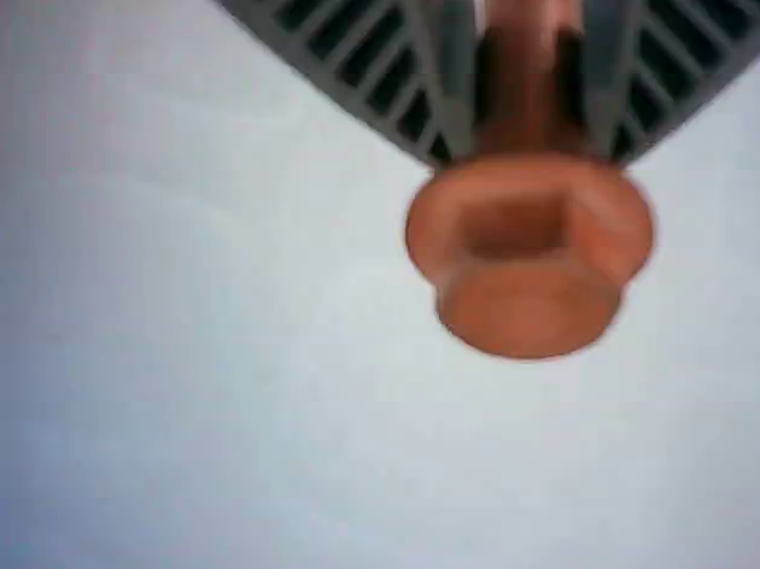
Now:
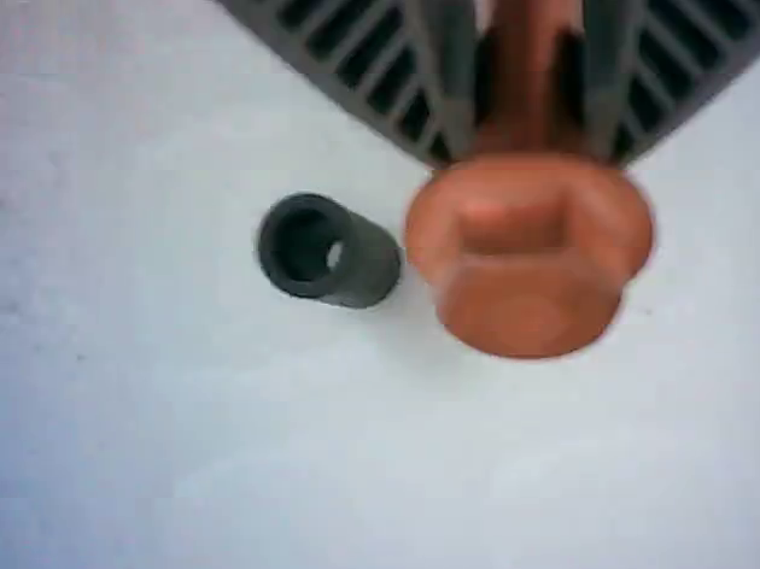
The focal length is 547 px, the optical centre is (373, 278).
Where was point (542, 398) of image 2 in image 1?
out of view
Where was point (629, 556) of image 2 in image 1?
out of view
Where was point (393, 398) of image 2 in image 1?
[677, 417]
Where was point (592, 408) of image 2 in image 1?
out of view
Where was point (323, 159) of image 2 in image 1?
[747, 203]
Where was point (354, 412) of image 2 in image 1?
[640, 416]
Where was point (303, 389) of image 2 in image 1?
[613, 383]
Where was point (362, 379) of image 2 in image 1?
[663, 393]
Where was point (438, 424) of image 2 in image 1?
[697, 450]
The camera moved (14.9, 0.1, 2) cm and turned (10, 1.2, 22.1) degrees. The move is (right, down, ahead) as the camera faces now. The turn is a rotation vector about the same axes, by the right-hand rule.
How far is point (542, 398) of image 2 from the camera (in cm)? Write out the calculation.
Match in image 1: out of view, so can't triangulate
Estimated depth ≈ 23.6 cm
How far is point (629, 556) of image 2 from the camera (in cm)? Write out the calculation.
Match in image 1: out of view, so can't triangulate
Estimated depth ≈ 25.4 cm
